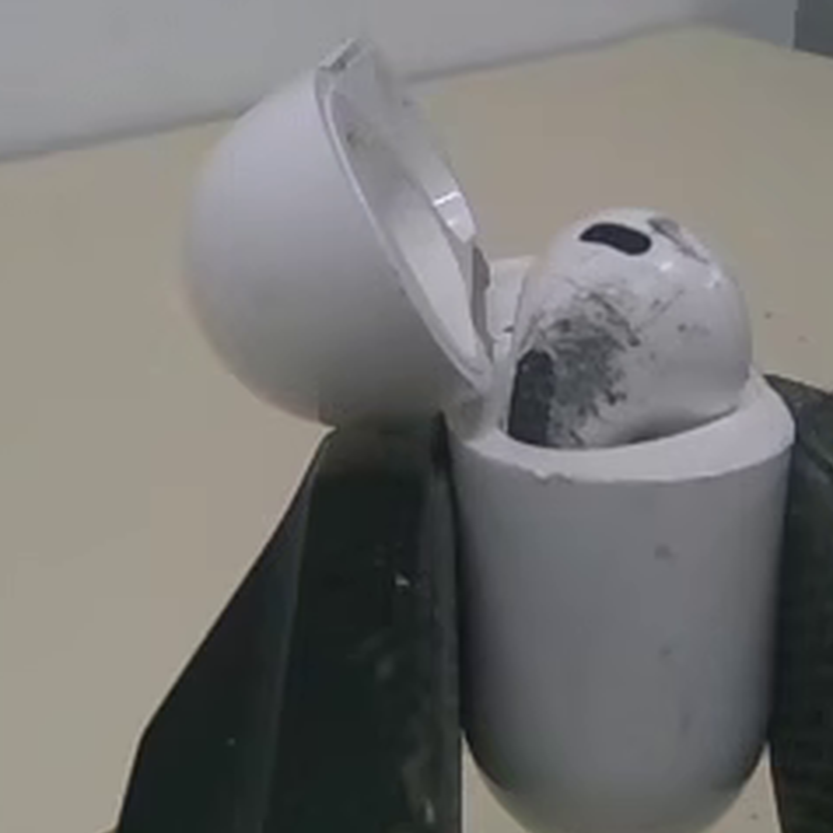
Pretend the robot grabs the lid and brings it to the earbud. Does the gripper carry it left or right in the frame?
right
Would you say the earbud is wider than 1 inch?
no
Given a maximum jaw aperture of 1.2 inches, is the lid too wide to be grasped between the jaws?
no
